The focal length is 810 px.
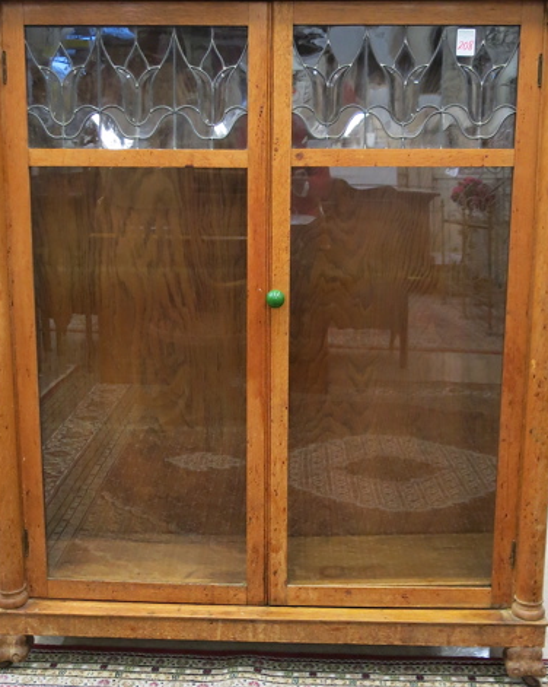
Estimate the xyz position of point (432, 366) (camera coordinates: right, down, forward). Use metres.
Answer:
(0.37, 0.05, 1.89)

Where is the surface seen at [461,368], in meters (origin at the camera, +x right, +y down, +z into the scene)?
(0.43, 0.06, 1.87)

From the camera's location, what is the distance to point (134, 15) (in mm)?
1667

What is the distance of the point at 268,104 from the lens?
168 centimetres

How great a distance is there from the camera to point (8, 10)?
5.46 feet

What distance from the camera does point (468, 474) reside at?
6.18ft

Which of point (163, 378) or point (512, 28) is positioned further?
point (163, 378)

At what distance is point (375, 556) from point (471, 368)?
1.61 feet

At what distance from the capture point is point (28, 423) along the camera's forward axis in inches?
72.3

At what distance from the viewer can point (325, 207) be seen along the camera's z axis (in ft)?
5.83

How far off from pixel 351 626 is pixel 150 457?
0.61 metres

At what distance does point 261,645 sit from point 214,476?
43 centimetres

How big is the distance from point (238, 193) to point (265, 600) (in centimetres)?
91

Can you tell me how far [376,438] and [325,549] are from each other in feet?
0.93

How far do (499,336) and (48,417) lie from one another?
103 centimetres

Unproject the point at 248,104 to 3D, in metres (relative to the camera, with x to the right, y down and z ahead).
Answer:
(-0.05, -0.50, 1.69)

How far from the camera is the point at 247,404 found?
6.00ft

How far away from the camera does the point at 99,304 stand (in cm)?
192

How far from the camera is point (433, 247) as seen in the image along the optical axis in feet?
6.04
